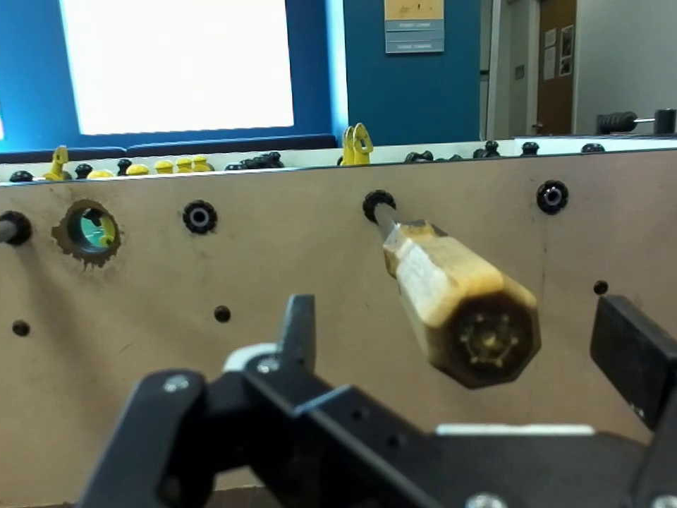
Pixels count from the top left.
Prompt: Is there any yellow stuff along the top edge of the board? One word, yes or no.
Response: Yes

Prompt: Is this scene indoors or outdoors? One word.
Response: Indoors

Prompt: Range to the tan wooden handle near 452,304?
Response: ~14.2 centimetres

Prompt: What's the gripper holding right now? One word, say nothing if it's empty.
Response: Nothing

